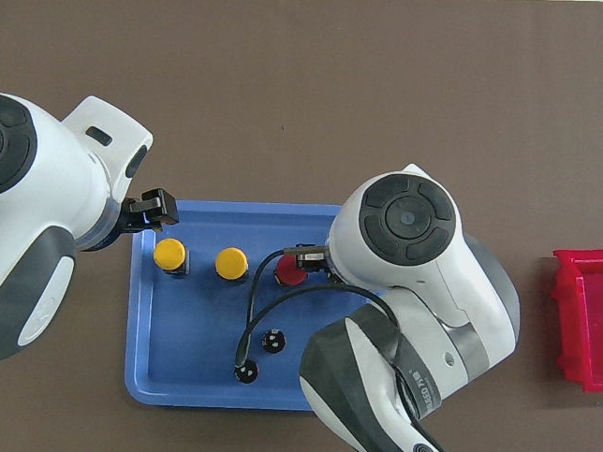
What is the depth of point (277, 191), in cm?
87.5
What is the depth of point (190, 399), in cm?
81.4
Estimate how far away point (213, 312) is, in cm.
84.8
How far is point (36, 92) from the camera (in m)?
0.883
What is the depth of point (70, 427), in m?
0.838
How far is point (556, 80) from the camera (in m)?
0.884
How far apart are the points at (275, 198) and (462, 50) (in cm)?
33.2
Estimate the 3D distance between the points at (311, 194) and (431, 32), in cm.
28.3
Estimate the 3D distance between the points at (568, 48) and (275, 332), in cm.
56.5
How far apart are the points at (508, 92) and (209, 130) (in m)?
0.417
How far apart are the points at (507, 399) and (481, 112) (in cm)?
38.8
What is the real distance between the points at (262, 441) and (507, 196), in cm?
46.6
